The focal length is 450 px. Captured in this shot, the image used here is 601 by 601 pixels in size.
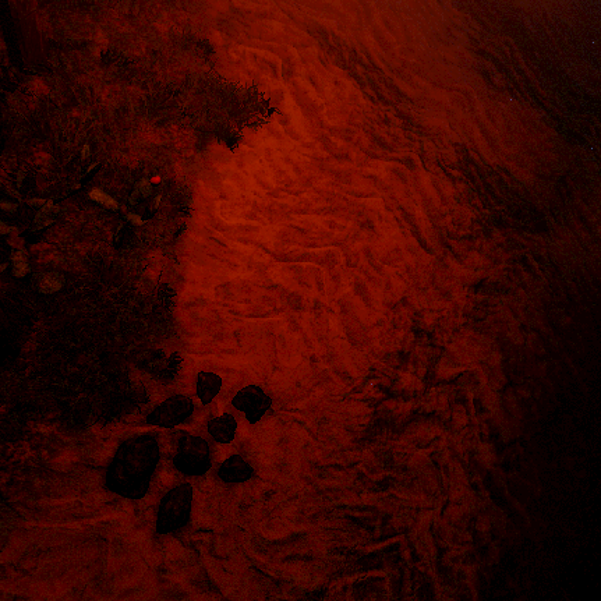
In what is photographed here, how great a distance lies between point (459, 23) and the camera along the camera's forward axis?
5.15 meters

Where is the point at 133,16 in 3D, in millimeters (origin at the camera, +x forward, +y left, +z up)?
(3571, 1216, 2095)

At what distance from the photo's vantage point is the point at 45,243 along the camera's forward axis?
106 inches

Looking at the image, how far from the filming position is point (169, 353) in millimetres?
2640

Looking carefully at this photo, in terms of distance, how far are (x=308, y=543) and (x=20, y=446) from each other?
1.55 m

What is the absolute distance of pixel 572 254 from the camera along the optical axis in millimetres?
4194

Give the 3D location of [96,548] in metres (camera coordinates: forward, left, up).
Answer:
(2.17, 0.97, -1.20)

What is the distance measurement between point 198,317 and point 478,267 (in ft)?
7.75

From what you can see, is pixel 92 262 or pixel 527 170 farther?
pixel 527 170

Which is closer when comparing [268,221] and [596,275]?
[268,221]

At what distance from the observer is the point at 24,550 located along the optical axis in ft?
6.85

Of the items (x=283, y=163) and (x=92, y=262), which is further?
(x=283, y=163)

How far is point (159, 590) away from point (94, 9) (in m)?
3.81

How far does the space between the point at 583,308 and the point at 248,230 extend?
313cm

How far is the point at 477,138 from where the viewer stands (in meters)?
4.40

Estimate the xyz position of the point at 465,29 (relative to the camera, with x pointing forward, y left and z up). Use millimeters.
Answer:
(5145, -1905, 3082)

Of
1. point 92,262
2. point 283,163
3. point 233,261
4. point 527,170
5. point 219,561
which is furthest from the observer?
point 527,170

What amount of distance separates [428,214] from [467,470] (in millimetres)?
2103

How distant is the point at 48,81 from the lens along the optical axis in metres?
3.13

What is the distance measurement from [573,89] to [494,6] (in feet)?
4.71

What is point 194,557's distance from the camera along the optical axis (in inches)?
88.9

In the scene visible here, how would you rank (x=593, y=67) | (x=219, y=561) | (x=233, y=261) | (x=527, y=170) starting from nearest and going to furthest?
(x=219, y=561), (x=233, y=261), (x=527, y=170), (x=593, y=67)

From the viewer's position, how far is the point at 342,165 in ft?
12.0
